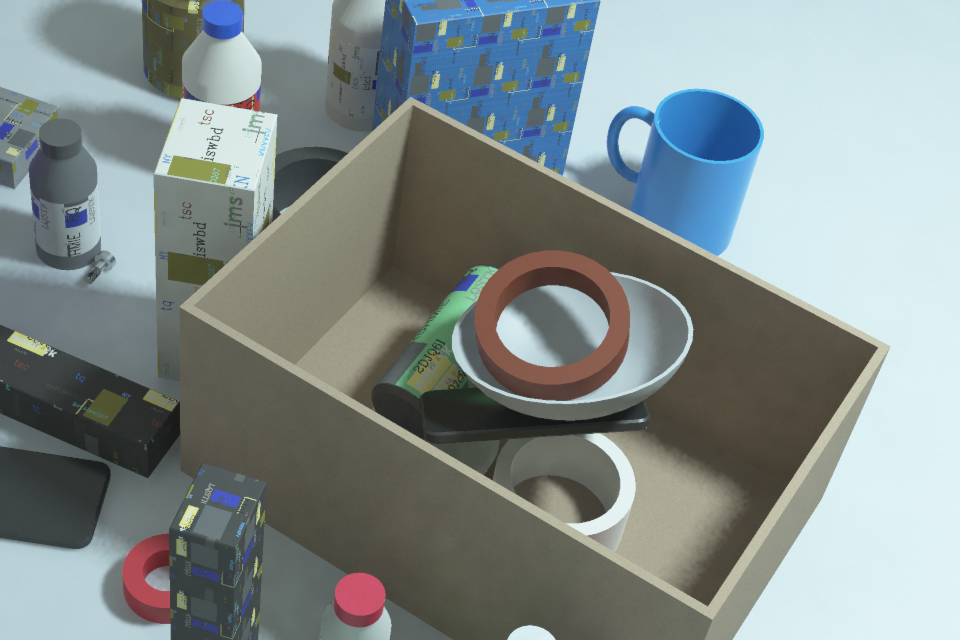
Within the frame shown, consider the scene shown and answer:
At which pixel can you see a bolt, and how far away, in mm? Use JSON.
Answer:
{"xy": [100, 265], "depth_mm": 1317}

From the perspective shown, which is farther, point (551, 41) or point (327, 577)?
point (551, 41)

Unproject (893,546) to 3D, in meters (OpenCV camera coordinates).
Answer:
(0.296, 0.162, 1.245)

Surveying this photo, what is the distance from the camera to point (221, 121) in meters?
1.155

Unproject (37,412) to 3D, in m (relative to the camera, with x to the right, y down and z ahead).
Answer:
(-0.306, 0.064, 1.205)

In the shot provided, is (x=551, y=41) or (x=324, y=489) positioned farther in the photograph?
(x=551, y=41)

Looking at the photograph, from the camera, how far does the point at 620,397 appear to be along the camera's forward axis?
107.7cm

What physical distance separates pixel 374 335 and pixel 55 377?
0.242 metres

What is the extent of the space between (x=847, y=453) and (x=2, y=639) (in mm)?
617

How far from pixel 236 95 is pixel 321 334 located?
196mm

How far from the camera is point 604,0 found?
1632mm

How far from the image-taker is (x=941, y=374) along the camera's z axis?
4.475ft

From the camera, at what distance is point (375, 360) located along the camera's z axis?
4.259 ft

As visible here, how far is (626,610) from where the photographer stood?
1021 millimetres

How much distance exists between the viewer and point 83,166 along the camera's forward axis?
126.7 centimetres

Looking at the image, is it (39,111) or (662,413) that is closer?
(662,413)

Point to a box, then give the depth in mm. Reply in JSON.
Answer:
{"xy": [206, 205], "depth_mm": 1131}

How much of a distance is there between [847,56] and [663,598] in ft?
2.567

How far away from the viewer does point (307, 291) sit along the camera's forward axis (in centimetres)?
123.9
